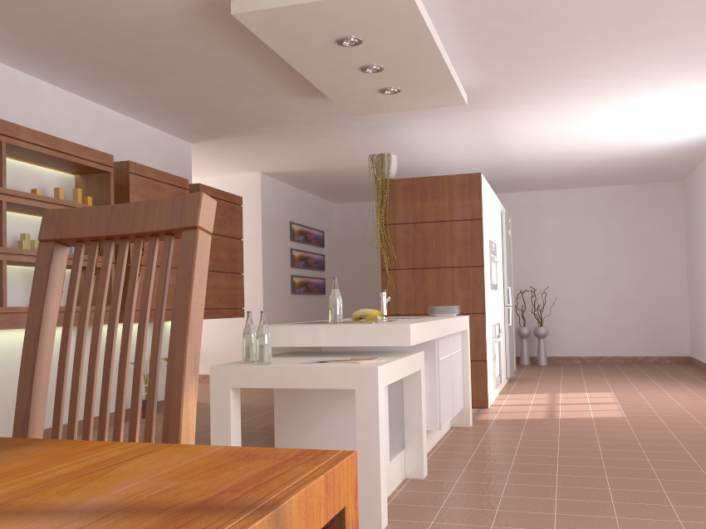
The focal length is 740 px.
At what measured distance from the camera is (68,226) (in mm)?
1189

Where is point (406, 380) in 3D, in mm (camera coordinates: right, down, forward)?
(275, 599, 3789)

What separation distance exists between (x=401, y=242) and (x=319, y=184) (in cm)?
347

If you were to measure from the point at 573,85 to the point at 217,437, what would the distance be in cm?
392

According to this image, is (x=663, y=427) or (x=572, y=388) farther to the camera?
(x=572, y=388)

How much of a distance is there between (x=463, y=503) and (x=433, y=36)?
96.9 inches

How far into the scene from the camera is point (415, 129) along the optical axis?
684 cm

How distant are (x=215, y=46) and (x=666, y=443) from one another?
3.69 metres

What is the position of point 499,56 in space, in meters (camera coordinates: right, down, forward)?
(0.96, -1.36, 4.88)

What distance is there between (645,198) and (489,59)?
20.8 ft

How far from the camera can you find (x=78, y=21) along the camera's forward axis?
406cm

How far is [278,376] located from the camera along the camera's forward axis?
302 cm

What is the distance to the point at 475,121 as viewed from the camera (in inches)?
260

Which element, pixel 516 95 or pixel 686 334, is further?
pixel 686 334

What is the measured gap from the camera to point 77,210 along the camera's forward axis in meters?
1.19

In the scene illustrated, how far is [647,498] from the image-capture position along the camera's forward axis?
3.30 metres

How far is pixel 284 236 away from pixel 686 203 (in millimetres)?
5415

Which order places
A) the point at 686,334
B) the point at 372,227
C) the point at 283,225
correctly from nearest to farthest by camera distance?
1. the point at 283,225
2. the point at 686,334
3. the point at 372,227

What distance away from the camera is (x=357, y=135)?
7004 millimetres

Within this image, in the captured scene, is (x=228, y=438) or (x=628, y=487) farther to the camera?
(x=628, y=487)

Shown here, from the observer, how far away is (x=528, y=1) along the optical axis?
4.00 m

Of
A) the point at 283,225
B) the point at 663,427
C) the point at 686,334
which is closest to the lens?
the point at 663,427

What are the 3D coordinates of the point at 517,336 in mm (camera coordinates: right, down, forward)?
(2395, 1052, 10773)
